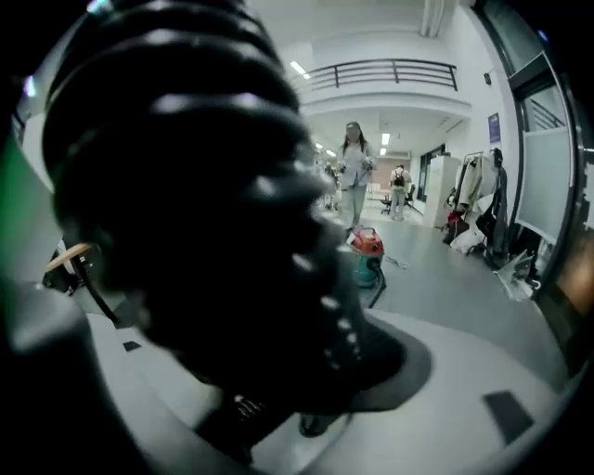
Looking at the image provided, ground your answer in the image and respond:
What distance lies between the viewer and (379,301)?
92.8 centimetres

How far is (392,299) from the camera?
0.923m

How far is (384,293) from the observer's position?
3.239 ft

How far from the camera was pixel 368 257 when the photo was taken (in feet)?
3.094

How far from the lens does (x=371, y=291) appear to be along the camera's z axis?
101.9 centimetres

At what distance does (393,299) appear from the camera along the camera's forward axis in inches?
36.16

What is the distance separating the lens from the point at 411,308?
2.653ft
